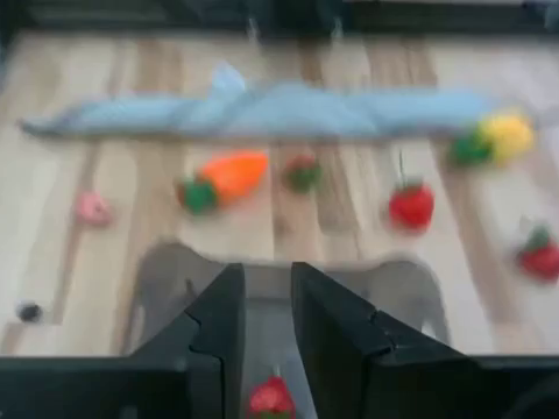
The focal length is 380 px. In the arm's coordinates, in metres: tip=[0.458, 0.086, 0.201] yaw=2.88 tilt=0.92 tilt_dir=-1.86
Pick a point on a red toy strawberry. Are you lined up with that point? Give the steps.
Red toy strawberry: at (542, 256)
Where the gripper would land if lowered vertically: (236, 381)
Gap right in the picture ≈ 0.258 m
Gap up in the picture ≈ 0.095 m
Picture right, in the arm's axes = (cos(yaw), sin(yaw)) = (cos(2.88), sin(2.88)) = (-0.966, 0.259)
Picture up, in the arm's axes = (-sin(yaw), cos(yaw)) = (-0.259, -0.966)
Move = gap right × picture right + gap up × picture up = 0.258 × (-0.966, 0.259) + 0.095 × (-0.259, -0.966) = (-0.274, -0.025) m
Goal = tip + move = (0.458, 0.086) + (-0.274, -0.025) = (0.184, 0.061) m
Distance to move = √((-0.274)² + (-0.025)²) = 0.275 m
Lined up (within 0.02 m)? 0.275 ≥ 0.02, so no
